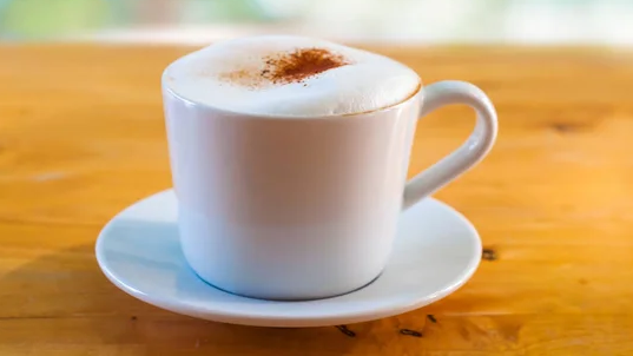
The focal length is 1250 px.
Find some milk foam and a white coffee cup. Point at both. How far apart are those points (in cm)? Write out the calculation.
Milk foam: at (288, 97), depth ≈ 43.3 cm
White coffee cup: at (304, 190), depth ≈ 43.7 cm
Gap in the image plane ≈ 3.3 cm
Depth gap = 43.7 - 43.3 = 0.4 cm
Straight-line distance = √(gap in the image plane² + depth gap²) = √(3.3² + 0.4²) = 3.3 cm
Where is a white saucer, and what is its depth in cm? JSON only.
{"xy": [394, 292], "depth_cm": 45.3}
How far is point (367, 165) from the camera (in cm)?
44.6
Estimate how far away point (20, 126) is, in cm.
66.1
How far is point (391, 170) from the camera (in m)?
0.459
